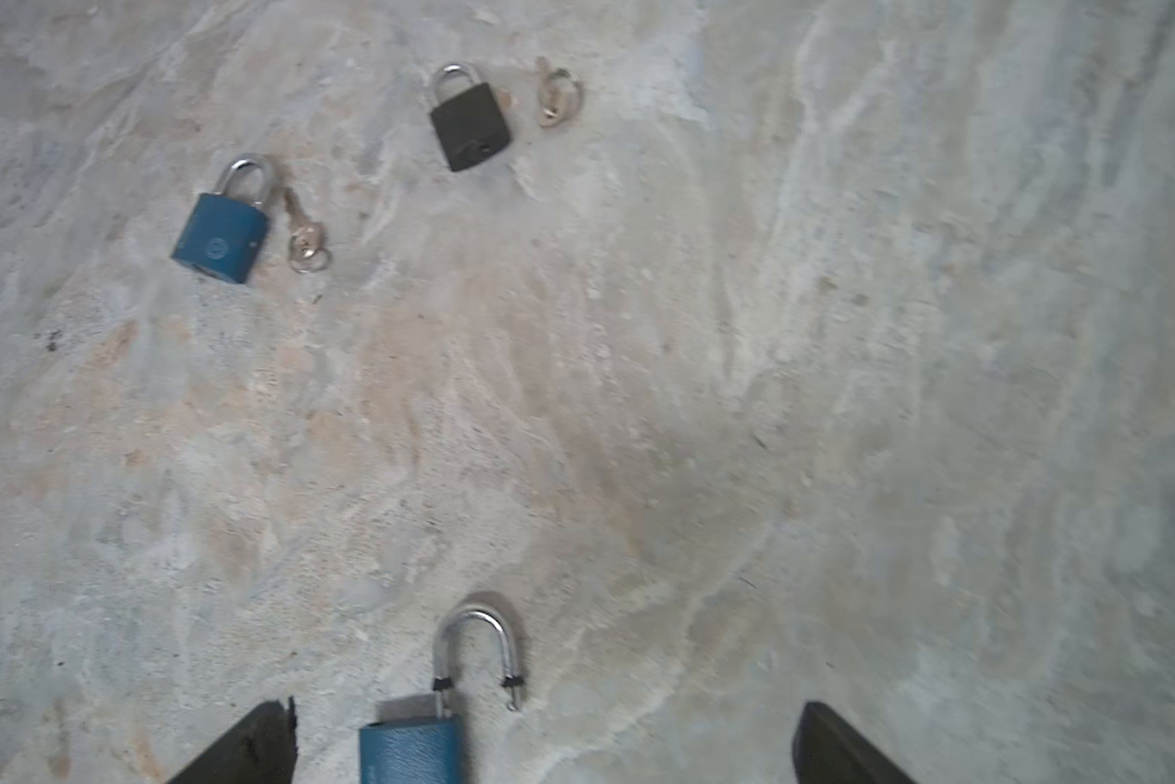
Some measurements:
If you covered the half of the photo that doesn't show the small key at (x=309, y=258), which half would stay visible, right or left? left
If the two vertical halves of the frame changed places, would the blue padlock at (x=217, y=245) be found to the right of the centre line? yes
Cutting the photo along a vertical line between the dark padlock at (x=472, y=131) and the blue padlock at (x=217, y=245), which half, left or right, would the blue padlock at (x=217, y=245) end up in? left
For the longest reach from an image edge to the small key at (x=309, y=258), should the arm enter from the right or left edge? right
